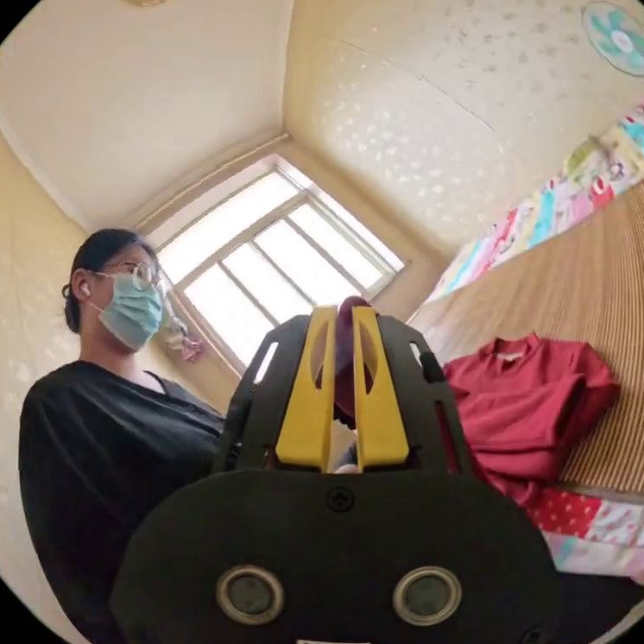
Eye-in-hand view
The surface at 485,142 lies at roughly 1.47 meters from the camera.
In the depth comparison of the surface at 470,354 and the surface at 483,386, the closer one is the surface at 483,386.
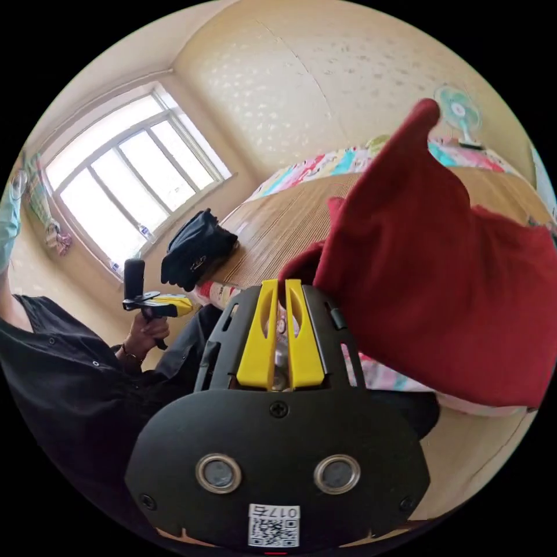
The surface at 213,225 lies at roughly 0.99 meters from the camera.
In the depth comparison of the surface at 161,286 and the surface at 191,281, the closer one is the surface at 191,281.
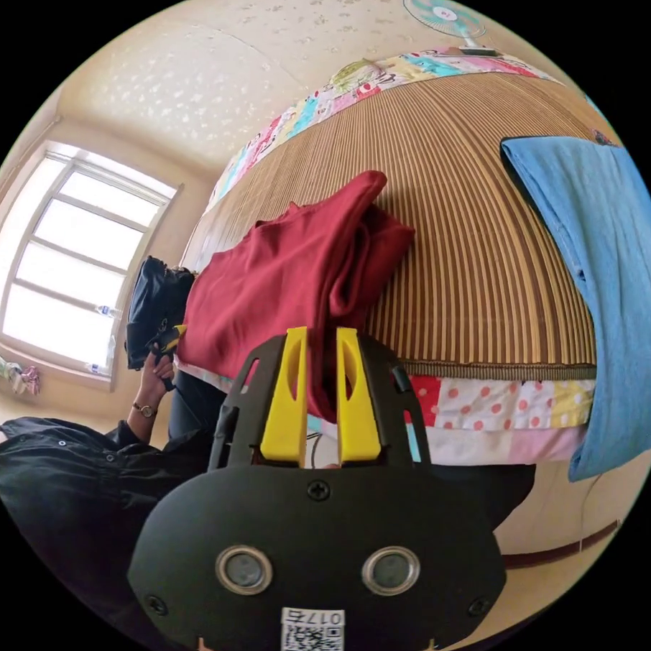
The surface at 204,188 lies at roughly 2.06 meters from the camera.
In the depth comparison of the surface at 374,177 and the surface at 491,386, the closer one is the surface at 491,386.
